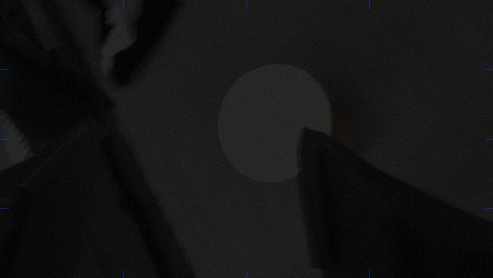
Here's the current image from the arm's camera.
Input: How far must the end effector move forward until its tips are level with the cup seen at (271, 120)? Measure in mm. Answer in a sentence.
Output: It's 135 millimetres.
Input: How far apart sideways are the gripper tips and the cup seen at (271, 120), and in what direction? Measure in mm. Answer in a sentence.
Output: I'd say 51 millimetres to the right.
